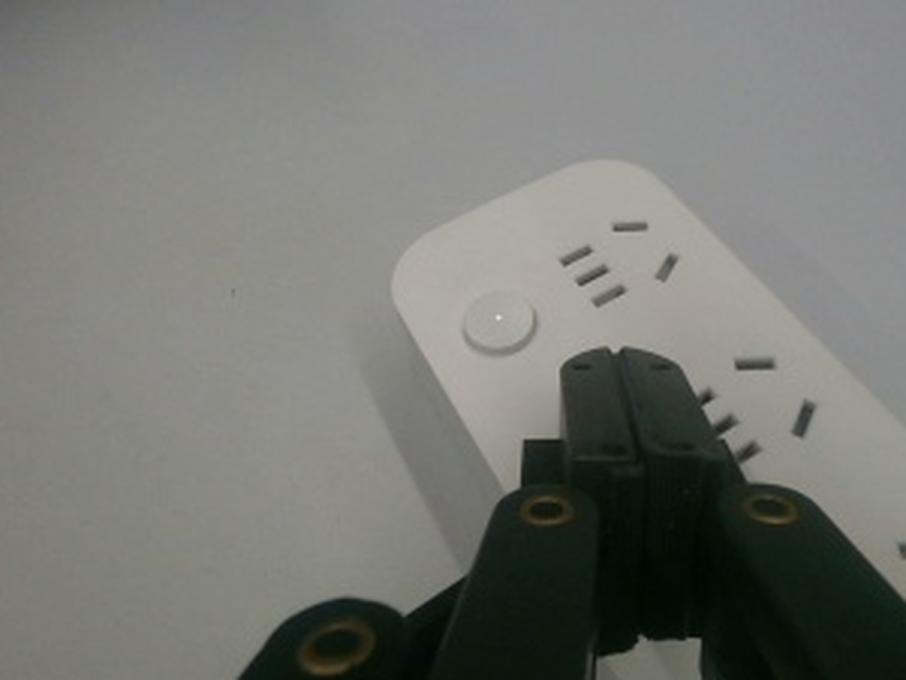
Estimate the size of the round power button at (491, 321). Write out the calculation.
True size ≈ 1.5 cm
Endpoints: (465, 321), (537, 321)
Size in pixels = 537 - 465 = 72 px
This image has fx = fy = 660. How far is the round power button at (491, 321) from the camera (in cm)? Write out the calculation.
Distance from the camera = focal length × true size / size in pixels = 660 × 1.5 / 72 = 13.8 cm
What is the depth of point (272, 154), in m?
0.21
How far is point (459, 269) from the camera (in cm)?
14.5
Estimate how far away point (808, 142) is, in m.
0.20
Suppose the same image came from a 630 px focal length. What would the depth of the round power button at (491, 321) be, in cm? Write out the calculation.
Distance from the camera = focal length × true size / size in pixels = 630 × 1.5 / 72 = 13.1 cm
